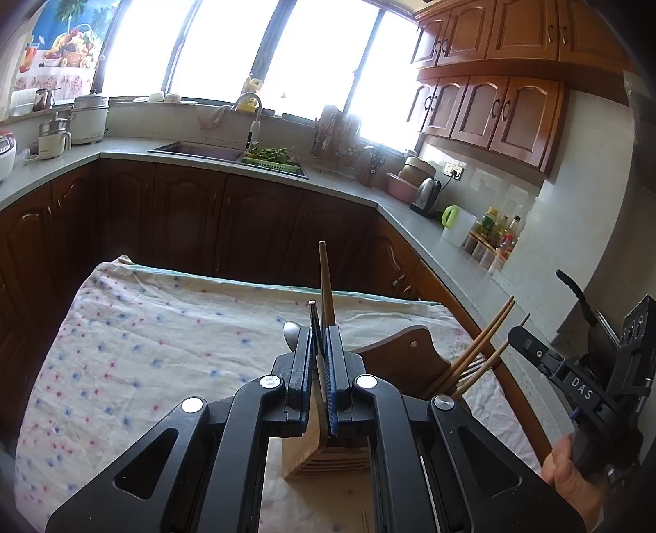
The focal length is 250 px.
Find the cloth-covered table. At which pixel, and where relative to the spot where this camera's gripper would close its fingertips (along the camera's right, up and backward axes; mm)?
[143, 348], offset (-225, -69, -133)

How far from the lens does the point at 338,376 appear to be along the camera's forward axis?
82 mm

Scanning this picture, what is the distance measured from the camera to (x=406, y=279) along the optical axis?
86.6 centimetres

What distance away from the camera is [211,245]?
116.5 centimetres

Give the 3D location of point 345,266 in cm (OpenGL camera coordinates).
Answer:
(16.0, 1.5, -134.0)

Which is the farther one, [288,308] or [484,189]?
[484,189]

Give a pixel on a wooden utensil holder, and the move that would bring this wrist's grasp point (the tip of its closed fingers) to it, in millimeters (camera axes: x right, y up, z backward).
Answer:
[328,455], offset (9, -96, -12)

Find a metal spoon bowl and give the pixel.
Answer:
(292, 333)

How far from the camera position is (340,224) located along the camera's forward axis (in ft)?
3.96

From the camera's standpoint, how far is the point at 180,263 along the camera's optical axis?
1.18 m

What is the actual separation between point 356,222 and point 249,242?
0.53 m

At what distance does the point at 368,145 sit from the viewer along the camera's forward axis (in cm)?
137.0

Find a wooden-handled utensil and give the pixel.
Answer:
(326, 279)

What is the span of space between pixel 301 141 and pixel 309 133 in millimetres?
69

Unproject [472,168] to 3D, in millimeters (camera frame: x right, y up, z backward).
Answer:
(932, 597, -1209)

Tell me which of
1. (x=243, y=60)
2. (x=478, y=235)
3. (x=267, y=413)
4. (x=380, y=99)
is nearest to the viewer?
(x=267, y=413)

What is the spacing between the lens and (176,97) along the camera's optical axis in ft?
3.93

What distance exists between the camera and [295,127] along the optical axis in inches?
54.75

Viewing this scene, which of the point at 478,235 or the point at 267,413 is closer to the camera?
the point at 267,413

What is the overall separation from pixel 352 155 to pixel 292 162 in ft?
1.19

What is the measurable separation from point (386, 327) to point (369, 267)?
0.71 metres
